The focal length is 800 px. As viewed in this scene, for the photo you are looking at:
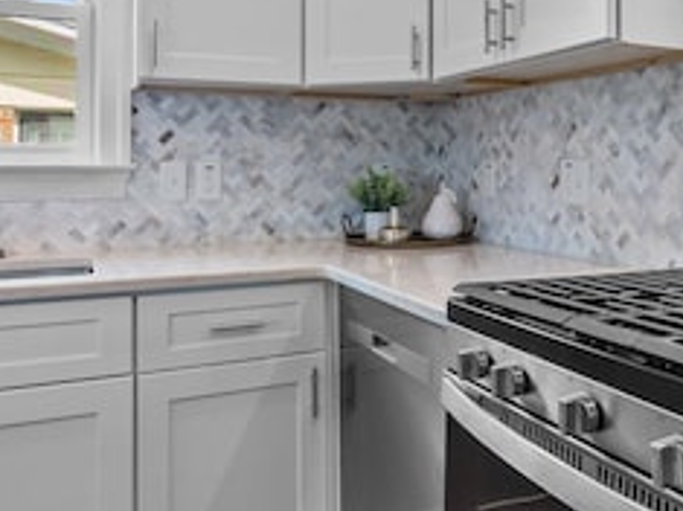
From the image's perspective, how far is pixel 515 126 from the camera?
237 cm

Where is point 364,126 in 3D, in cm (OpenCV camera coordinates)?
(10, -46, 278)

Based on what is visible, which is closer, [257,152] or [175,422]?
[175,422]

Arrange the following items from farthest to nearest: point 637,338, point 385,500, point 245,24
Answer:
point 245,24 → point 385,500 → point 637,338

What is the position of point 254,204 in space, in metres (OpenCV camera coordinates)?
(-0.26, -0.18, 2.69)

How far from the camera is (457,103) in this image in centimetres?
273

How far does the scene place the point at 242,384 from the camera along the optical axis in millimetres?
2083

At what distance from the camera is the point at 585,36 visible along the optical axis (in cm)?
153

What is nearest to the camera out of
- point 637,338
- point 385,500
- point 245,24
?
point 637,338

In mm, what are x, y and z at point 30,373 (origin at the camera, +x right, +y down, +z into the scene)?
(-667, 248, 1933)

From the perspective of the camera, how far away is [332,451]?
2.17 meters

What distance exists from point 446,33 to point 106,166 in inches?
43.4

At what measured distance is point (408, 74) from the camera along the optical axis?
223 cm

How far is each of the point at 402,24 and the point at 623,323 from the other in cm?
145

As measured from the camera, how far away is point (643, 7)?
4.94 feet

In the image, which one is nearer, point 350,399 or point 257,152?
point 350,399

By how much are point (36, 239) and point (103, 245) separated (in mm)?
179

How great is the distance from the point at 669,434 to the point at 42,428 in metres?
1.52

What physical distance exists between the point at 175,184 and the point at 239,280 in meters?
0.69

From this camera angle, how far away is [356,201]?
2.70 meters

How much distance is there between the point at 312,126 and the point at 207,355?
0.99 m

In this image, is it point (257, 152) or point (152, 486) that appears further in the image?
point (257, 152)

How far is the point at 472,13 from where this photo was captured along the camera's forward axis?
1.97m
